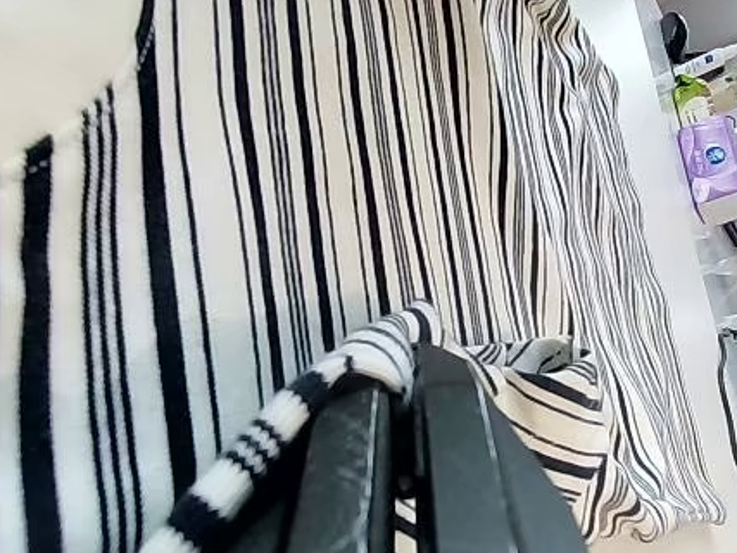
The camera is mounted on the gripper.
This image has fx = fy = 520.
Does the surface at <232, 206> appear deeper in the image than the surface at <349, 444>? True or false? True
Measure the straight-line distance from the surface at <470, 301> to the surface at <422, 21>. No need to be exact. 10cm
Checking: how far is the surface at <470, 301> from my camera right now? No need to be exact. 17cm
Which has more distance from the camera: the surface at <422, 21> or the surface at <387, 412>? The surface at <422, 21>
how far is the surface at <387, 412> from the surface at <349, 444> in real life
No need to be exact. 1cm
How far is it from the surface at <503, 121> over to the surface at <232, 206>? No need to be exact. 15cm
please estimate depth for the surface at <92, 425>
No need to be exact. 8cm
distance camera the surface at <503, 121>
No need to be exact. 22cm
